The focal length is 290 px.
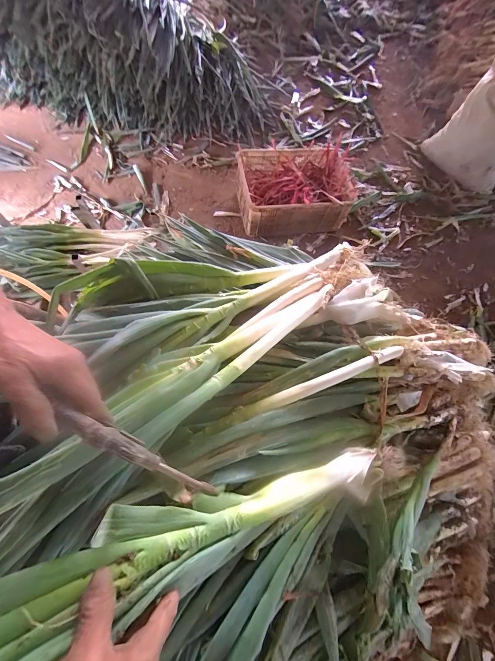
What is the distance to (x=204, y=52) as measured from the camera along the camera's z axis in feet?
5.777

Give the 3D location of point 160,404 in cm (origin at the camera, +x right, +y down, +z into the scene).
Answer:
(-12.1, 10.5, 41.7)

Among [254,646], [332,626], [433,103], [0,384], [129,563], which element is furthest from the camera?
[433,103]

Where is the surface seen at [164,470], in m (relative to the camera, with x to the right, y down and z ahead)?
(-0.090, 0.154, 0.322)

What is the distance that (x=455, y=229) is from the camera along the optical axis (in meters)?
1.762

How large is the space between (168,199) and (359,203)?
1128 millimetres

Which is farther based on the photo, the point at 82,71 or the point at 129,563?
the point at 82,71

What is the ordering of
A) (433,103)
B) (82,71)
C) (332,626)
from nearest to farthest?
1. (332,626)
2. (82,71)
3. (433,103)

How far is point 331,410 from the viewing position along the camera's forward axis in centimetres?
54.9

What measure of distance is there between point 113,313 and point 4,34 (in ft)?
6.741

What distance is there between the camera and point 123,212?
1.641 metres

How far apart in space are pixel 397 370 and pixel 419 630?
0.415 metres

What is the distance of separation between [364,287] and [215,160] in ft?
5.274

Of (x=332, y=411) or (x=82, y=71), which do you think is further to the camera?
(x=82, y=71)

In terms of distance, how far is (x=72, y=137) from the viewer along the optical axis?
72.18 inches

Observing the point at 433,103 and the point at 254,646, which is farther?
the point at 433,103

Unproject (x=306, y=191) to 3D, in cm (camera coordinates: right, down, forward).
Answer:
(31.8, -72.4, 155.9)

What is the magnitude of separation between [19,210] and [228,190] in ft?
3.698

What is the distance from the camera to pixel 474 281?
5.487 feet

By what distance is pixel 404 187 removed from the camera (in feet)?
5.900

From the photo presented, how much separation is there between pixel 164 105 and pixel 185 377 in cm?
193.0

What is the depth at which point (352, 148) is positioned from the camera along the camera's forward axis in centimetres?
191.8

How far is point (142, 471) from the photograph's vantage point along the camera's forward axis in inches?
16.95
